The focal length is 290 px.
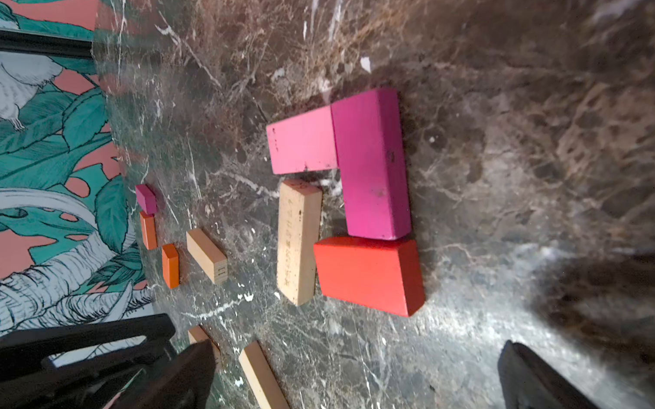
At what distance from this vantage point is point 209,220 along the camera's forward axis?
13.16 inches

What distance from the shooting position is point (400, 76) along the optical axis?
0.122 meters

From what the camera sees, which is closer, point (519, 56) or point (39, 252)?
point (519, 56)

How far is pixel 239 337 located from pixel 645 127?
0.354m

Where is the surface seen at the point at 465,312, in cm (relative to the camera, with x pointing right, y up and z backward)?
(5.9, -4.3, -12.1)

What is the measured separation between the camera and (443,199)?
0.119 meters

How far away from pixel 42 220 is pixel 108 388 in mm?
676

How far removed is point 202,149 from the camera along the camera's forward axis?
0.310 meters

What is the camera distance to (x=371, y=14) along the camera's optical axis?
0.126 m

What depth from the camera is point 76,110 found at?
27.84 inches

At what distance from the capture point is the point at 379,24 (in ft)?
0.408

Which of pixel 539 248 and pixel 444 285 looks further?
pixel 444 285

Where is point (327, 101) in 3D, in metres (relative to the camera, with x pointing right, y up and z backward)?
(0.001, 0.053, -0.159)

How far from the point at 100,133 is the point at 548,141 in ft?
2.921

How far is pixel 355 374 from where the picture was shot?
189 millimetres

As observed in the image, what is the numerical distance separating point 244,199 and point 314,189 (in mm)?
105

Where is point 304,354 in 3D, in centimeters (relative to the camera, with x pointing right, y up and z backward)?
(-1.6, -10.7, -23.3)

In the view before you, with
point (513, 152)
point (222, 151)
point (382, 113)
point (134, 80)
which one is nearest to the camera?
point (513, 152)

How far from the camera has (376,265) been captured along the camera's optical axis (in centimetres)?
13.4

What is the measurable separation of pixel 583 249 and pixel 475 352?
0.061 m

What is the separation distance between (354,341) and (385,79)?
0.143 meters

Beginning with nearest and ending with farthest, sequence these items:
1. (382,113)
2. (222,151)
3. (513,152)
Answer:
(513,152), (382,113), (222,151)

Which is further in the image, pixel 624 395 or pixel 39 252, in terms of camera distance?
pixel 39 252
